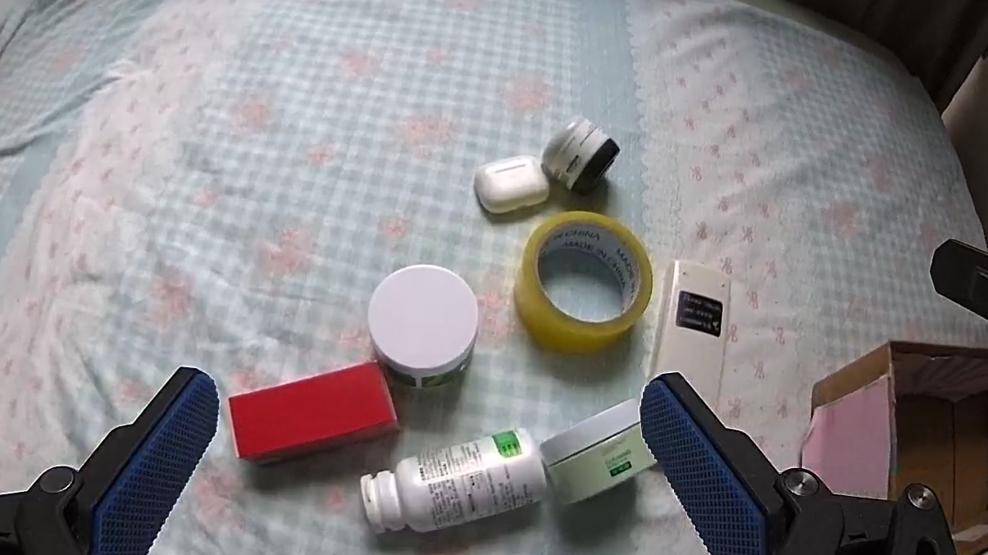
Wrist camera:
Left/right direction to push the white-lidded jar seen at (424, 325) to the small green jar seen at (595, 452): right.
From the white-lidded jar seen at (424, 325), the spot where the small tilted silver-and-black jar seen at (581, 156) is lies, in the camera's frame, 0.12 meters right, 0.11 meters up and 0.07 meters forward.
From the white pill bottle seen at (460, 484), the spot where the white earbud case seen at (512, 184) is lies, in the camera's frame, 0.05 meters right, 0.18 meters up and 0.14 meters forward.
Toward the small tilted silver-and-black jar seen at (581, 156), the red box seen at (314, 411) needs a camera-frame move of 0.19 meters right, 0.17 meters up and 0.09 meters forward.
